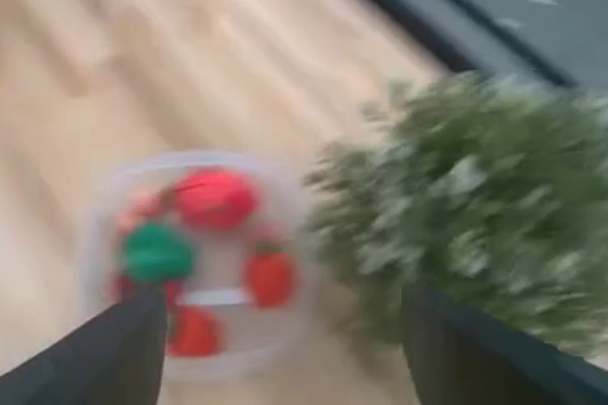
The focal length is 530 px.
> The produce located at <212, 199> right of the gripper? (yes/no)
no
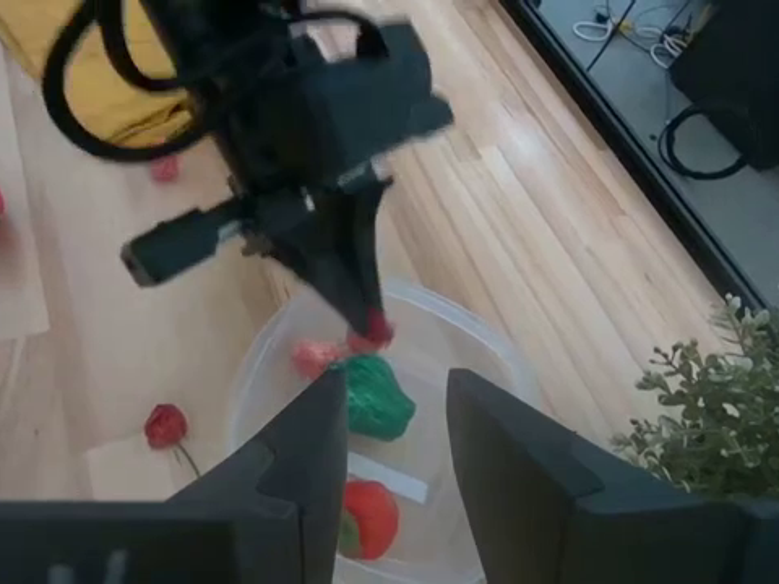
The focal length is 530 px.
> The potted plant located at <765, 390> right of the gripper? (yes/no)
yes
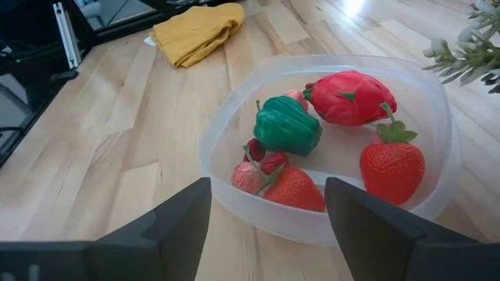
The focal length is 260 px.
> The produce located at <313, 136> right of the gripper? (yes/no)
yes
